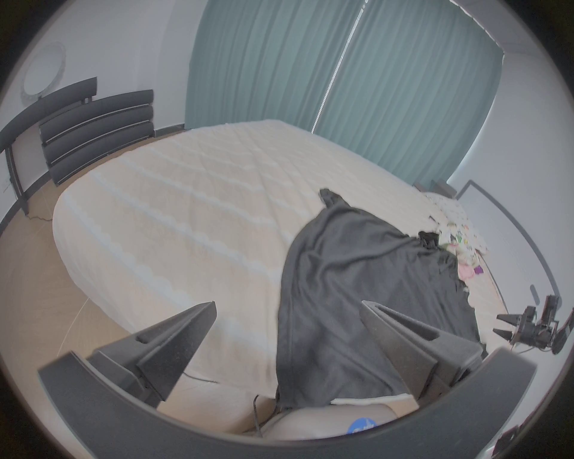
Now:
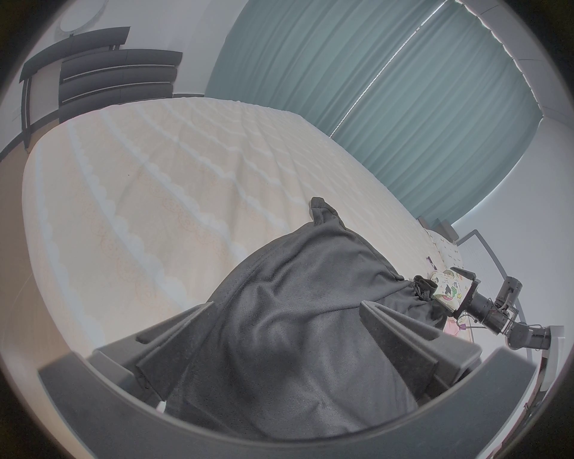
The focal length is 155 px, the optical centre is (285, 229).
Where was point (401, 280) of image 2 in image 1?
[406, 236]
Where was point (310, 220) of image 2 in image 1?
[324, 206]
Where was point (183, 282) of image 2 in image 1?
[262, 260]
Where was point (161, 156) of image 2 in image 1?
[201, 185]
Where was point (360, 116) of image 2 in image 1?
[334, 105]
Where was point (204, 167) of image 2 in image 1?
[237, 186]
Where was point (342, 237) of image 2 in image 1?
[350, 212]
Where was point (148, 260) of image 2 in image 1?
[233, 253]
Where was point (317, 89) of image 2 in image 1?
[288, 91]
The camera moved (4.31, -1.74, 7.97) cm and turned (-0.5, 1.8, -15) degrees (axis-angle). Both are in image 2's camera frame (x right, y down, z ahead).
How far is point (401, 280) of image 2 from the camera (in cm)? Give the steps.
Same point in image 1: (406, 236)
Lens distortion: too large to triangulate
Estimated depth ≈ 30.5 cm
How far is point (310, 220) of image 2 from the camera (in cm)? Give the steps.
Same point in image 1: (324, 206)
Lens distortion: small
Corrected for the turn = (324, 206) rotated by (0.5, -1.8, 15) degrees = (324, 215)
Parallax in x = 324 − 310 = 14 px
Pixels from centre = 324 − 285 = 39 px
Depth = (focal length × move right − pixels from centre × move ahead) ÷ parallax = (155 × 4.31 − 39 × 7.97) ÷ 14 = (668.05 − 310.83) ÷ 14 = 357.22 ÷ 14 = 25.5 cm
